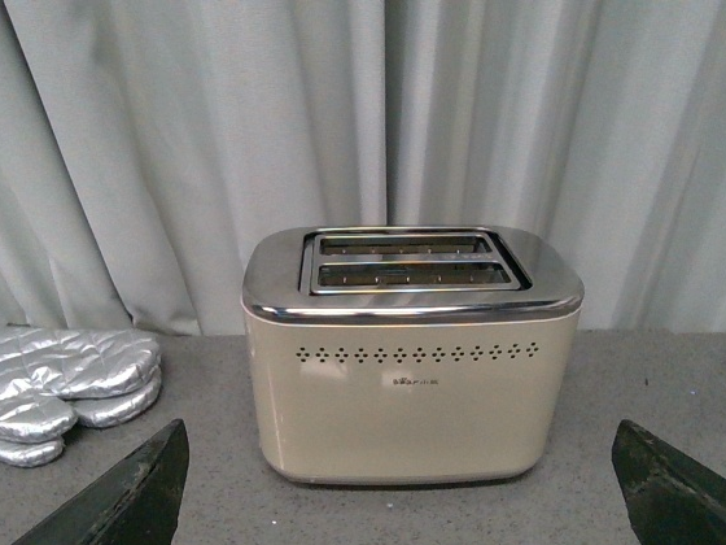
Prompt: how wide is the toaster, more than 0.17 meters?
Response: Yep

